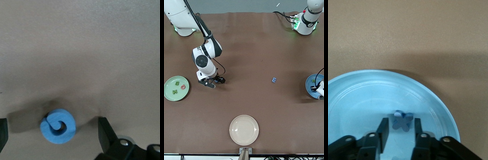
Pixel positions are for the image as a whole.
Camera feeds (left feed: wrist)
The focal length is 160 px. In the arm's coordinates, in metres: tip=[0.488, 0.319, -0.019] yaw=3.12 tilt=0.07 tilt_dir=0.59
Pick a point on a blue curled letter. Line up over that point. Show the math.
Blue curled letter: pixel (58, 126)
Spot straight below the gripper: (52, 120)
Gap right in the image: about 0.008 m
Gap up in the image: about 0.005 m (measured in the arm's xy plane; from this camera angle, the point appears below the landing spot)
Image right, in the arm's axes = (cos(yaw), sin(yaw)) = (cos(3.12), sin(3.12)) = (-1.000, 0.022)
Image up, in the arm's axes = (-sin(yaw), cos(yaw)) = (-0.022, -1.000)
Move = gap right * image right + gap up * image up = 0.008 * (-1.000, 0.022) + 0.005 * (-0.022, -1.000) = (-0.008, -0.005) m
Goal = tip + move = (0.488, 0.319) + (-0.008, -0.005) = (0.480, 0.314) m
Distance to move = sqrt((-0.008)^2 + (-0.005)^2) = 0.009 m
Already lined up (within 0.02 m)? 0.009 < 0.02, so yes
